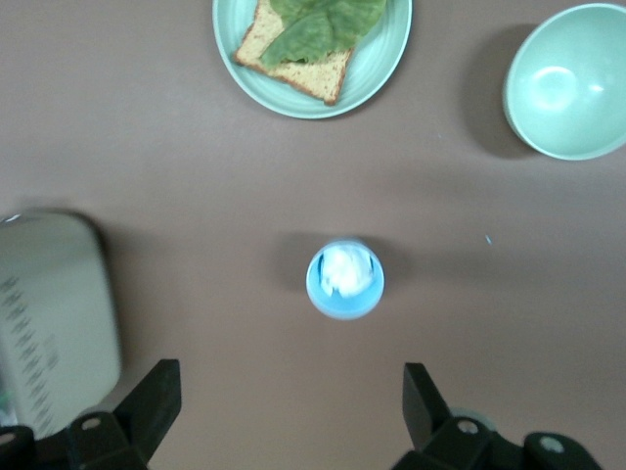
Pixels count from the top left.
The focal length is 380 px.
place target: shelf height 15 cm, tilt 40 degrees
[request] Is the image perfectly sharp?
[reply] No, slightly blurry
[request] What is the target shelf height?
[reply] The target shelf height is 15 cm.
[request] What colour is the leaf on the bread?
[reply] Green
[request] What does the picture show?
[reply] A top-down view of a table with bread and a green leaf on a plate, an empty bowl, a small blue cup with something white in it, a pale appliance and black gripper fingers.
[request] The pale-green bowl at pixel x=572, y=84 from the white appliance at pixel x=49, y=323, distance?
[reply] 58 cm
